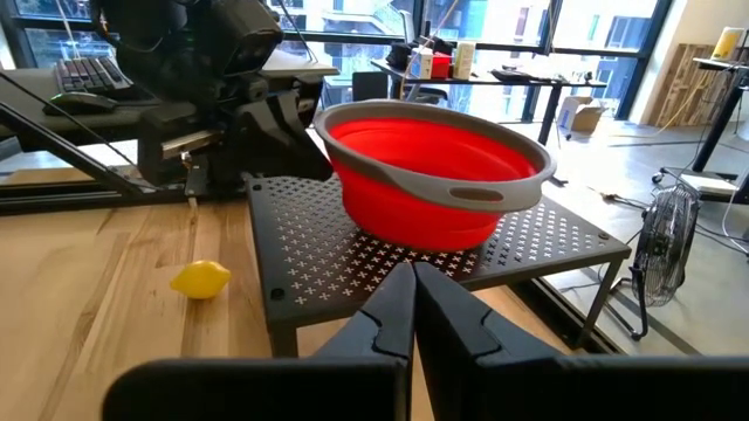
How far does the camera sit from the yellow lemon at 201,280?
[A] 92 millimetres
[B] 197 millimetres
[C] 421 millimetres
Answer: [C] 421 millimetres
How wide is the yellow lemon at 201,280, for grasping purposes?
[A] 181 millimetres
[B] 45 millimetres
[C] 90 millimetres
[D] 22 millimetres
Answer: [B] 45 millimetres
